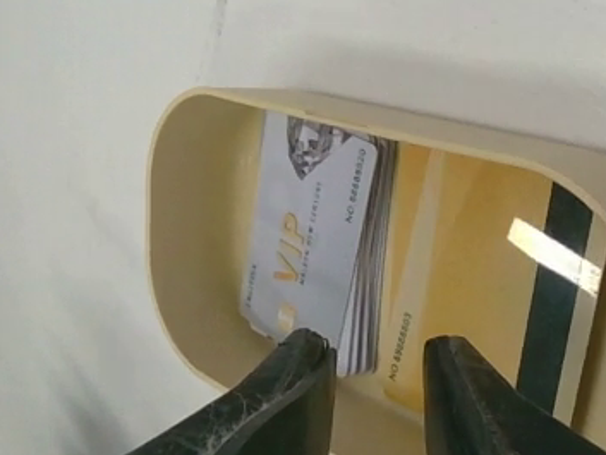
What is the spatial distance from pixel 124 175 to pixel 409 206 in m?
0.189

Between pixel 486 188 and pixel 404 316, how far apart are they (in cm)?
5.3

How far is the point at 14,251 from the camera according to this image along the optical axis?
486mm

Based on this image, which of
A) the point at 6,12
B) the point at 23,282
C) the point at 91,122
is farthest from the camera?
the point at 23,282

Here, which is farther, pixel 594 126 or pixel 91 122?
pixel 91 122

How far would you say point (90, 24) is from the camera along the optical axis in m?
0.376

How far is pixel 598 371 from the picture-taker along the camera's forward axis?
188mm

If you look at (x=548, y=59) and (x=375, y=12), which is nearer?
(x=548, y=59)

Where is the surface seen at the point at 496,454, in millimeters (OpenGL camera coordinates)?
(21, -25, -78)

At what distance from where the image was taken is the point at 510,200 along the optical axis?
7.82 inches

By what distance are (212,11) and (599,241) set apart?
188 millimetres

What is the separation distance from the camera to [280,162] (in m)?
0.262

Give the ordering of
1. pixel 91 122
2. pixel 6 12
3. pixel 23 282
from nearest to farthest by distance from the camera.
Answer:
pixel 91 122 < pixel 6 12 < pixel 23 282

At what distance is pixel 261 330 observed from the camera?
0.932 ft

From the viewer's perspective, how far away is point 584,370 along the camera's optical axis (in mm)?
191

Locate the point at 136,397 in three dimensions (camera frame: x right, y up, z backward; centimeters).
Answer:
(-8.5, -8.9, -39.5)

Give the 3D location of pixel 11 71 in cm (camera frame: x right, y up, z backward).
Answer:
(-16.6, 9.0, -45.0)

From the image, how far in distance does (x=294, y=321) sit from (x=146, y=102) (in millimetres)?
137

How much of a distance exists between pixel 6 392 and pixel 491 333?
1.383ft

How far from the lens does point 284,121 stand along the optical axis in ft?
0.847

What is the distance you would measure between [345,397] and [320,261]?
47 mm

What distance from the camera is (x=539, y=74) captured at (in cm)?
19.8

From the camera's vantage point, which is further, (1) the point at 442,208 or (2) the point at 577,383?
(1) the point at 442,208
